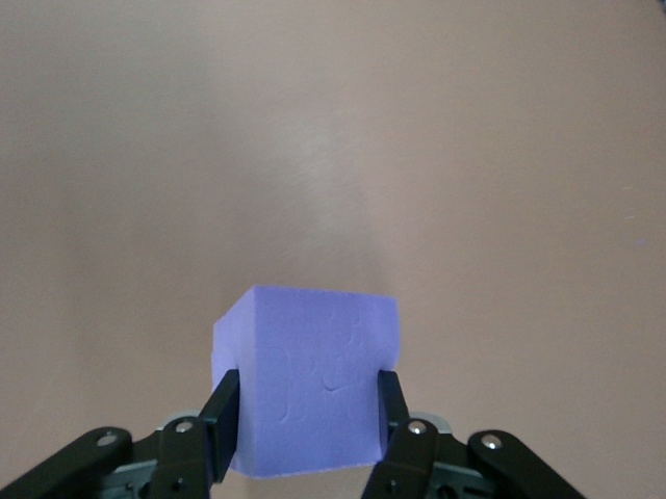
- Determine whether pixel (392,134) is positioned at a distance of less than 0.4 metres from the camera. Write 1 for yes and 0 for no.
- 1
- Is the camera closer to the carried purple cube at (310,383) than to pixel (539,230)? Write 1 for yes and 0 for no.
- 1
- Using depth, how far is the carried purple cube at (310,383) from pixel (539,230)? (Unit: m)
- 0.192 metres
- Would you say pixel (389,463) sits under 0.05 metres away from the camera? Write 1 for yes and 0 for no.
- 0
